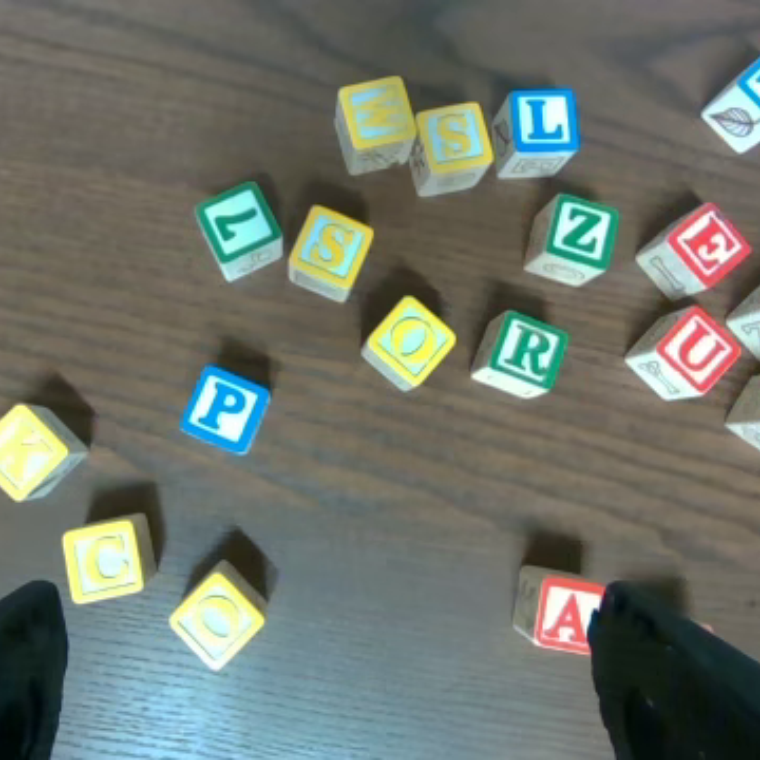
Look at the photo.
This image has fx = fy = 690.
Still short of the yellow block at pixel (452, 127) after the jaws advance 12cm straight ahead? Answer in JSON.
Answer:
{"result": true}
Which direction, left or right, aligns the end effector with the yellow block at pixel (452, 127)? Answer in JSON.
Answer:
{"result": "right"}
